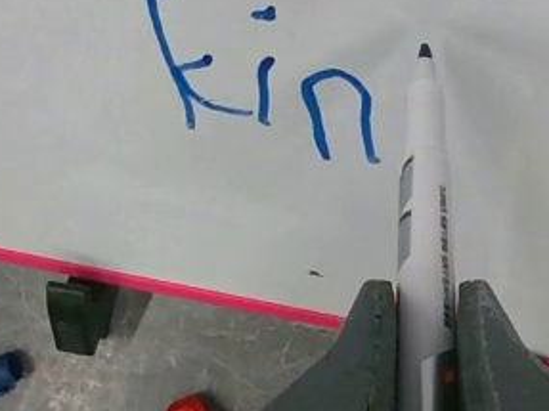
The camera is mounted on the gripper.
### From the spot at (534, 318), how far is the spot at (326, 375)?
(A) 37.3 cm
(B) 17.5 cm
(C) 8.3 cm
(D) 79.3 cm
B

### How far is the spot at (536, 394) from me, looking through this camera?
(A) 8.3 cm
(B) 4.1 cm
A

### Let me know whether the spot at (213, 239) is farther from the camera than 60 cm.
(A) No
(B) Yes
A

### Is the camera closer to the spot at (291, 316) than to the spot at (343, 224)?
(A) No
(B) Yes
A

### Estimate, in the real 3D scene, the distance from the spot at (536, 394) to the spot at (291, 316).
(A) 2.5 cm
(B) 5.0 cm
(C) 20.4 cm
(D) 10.1 cm
C

### Need depth of the spot at (326, 375) from the camera.
(A) 9.4 cm
(B) 20.3 cm
(C) 13.8 cm
A

